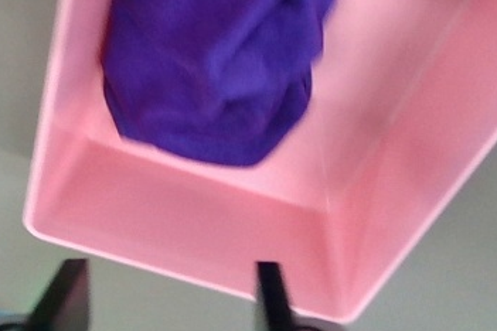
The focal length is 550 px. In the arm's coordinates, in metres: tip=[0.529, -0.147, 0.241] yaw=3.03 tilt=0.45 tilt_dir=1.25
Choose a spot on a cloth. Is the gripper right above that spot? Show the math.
Cloth: pixel (223, 47)
Going straight down, the gripper lands at: (223, 6)
Gap right in the picture ≈ -0.001 m
Gap up in the picture ≈ -0.027 m
Picture right, in the arm's axes = (cos(yaw), sin(yaw)) = (cos(3.03), sin(3.03)) = (-0.994, 0.111)
Picture up, in the arm's axes = (-sin(yaw), cos(yaw)) = (-0.111, -0.994)
Move = gap right * picture right + gap up * picture up = -0.001 * (-0.994, 0.111) + (-0.027) * (-0.111, -0.994) = (0.004, 0.027) m
Target = tip + move = (0.529, -0.147) + (0.004, 0.027) = (0.533, -0.120) m
Length of the move = sqrt(0.004^2 + 0.027^2) = 0.027 m
Lined up (within 0.02 m)? 0.027 >= 0.02, so no
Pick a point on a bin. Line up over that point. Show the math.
Bin: pixel (181, 232)
Going straight down, the gripper lands at: (223, 6)
Gap right in the picture ≈ -0.031 m
Gap up in the picture ≈ -0.179 m
Picture right, in the arm's axes = (cos(yaw), sin(yaw)) = (cos(3.03), sin(3.03)) = (-0.994, 0.111)
Picture up, in the arm's axes = (-sin(yaw), cos(yaw)) = (-0.111, -0.994)
Move = gap right * picture right + gap up * picture up = -0.031 * (-0.994, 0.111) + (-0.179) * (-0.111, -0.994) = (0.051, 0.174) m
Target = tip + move = (0.529, -0.147) + (0.051, 0.174) = (0.580, 0.027) m
Length of the move = sqrt(0.051^2 + 0.174^2) = 0.181 m
Lined up before the move (within 0.02 m)? 0.181 >= 0.02, so no
